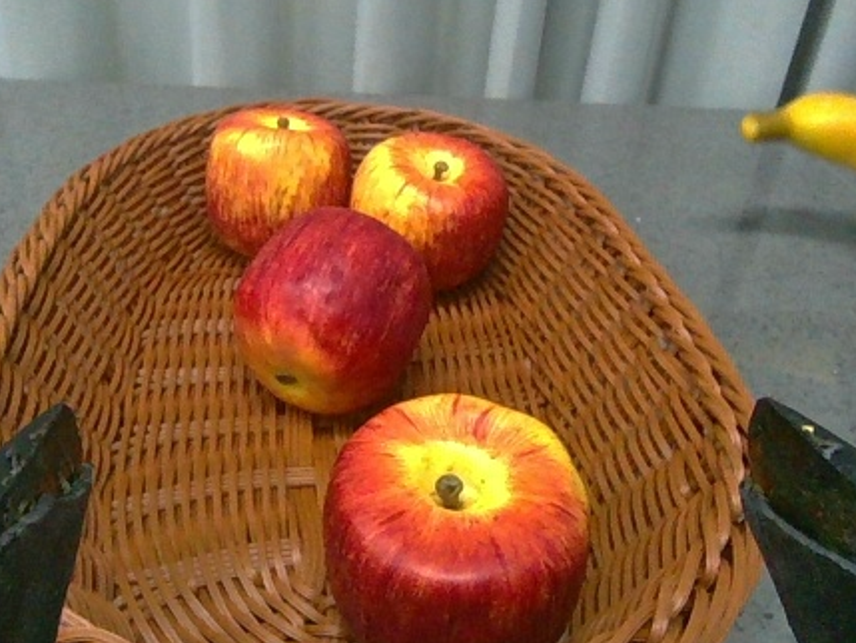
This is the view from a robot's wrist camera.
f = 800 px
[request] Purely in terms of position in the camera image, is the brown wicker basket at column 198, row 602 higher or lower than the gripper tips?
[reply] lower
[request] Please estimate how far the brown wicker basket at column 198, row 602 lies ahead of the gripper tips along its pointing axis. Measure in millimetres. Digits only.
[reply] 70
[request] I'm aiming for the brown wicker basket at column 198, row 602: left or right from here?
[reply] left
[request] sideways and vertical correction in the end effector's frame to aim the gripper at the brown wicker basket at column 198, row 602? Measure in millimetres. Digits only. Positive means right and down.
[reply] [-46, 135]
